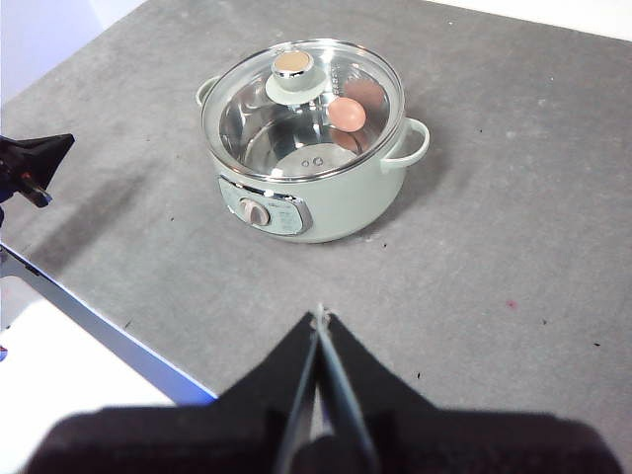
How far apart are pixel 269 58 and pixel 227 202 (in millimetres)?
191

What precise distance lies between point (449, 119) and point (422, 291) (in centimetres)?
28.4

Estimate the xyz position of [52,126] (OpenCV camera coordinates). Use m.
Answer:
(-0.462, -0.186, 0.762)

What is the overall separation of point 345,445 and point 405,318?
0.42m

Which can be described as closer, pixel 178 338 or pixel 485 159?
pixel 178 338

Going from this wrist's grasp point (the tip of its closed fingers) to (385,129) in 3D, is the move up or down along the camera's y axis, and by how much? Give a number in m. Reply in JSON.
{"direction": "up", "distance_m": 0.144}

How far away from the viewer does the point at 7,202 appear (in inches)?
26.57

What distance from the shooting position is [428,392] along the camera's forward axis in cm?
45.3

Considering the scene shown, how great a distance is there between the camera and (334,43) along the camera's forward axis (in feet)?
1.81

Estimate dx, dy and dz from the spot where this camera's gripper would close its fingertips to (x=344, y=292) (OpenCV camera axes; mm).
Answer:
(24, 42, 393)

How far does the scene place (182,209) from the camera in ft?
2.06

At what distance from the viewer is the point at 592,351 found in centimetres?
45.4

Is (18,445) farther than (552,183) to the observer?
No

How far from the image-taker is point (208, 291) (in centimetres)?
54.9

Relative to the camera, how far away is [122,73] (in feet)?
2.70

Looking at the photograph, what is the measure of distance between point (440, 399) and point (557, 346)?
0.439ft

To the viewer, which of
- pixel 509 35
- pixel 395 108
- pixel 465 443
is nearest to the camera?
pixel 465 443

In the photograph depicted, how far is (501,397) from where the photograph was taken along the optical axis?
1.448 feet

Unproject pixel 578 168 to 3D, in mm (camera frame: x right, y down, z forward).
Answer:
(329, -87, 579)

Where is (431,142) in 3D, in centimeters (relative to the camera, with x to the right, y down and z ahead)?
(15.3, -13.3, 63.7)

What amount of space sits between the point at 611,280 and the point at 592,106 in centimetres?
28.2

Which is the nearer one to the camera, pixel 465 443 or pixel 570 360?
pixel 465 443

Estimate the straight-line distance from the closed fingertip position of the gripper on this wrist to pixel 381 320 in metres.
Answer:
0.38

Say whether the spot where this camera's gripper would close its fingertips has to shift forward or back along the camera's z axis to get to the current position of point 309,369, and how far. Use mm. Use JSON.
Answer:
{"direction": "back", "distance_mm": 29}

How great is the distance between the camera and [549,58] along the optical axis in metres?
0.70

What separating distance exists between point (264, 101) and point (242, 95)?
0.03 metres

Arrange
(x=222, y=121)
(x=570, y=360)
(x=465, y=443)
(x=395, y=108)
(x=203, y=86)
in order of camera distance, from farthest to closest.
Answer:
(x=203, y=86) > (x=222, y=121) > (x=395, y=108) > (x=570, y=360) > (x=465, y=443)
